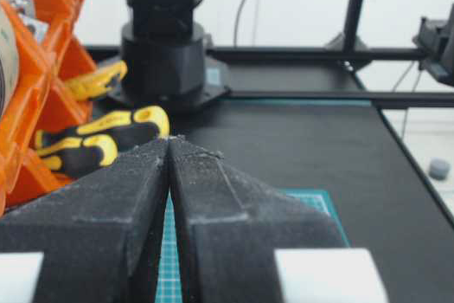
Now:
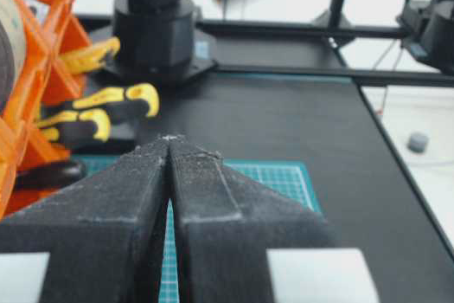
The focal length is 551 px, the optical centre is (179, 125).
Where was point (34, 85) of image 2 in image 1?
[29, 105]
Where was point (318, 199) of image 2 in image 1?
[342, 226]
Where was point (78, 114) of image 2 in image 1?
[82, 140]
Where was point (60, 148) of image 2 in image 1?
[63, 177]
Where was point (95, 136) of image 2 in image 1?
[101, 163]
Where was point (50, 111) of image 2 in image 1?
[52, 138]
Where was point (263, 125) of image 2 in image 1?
[280, 151]
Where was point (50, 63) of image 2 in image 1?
[49, 83]
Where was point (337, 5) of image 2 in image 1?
[352, 27]
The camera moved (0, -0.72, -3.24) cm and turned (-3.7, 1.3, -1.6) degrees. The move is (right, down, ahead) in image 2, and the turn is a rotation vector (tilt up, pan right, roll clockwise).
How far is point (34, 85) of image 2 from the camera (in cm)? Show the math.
Match in image 1: (29, 105)
Lens distortion: small
Corrected for the turn = (29, 105) rotated by (3.7, -1.3, 1.6) degrees = (16, 65)
Disparity in y = 65 - 85 = -20 px
Pixels from centre = 65 - 125 = -60 px
Depth = (focal length * move down - pixels from centre * move ahead) / disparity = (551 * (-0.72) - (-60) * (-3.24)) / (-20) = (-396.72 - 194.4) / (-20) = -591.12 / (-20) = 29.6 cm
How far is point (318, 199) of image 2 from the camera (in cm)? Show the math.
Match in image 1: (342, 226)
Lens distortion: small
Corrected for the turn = (342, 226) rotated by (3.7, -1.3, 1.6) degrees = (325, 193)
Disparity in x = 325 - 318 = 7 px, too small to triangulate
Depth by eye: about 59.3 cm
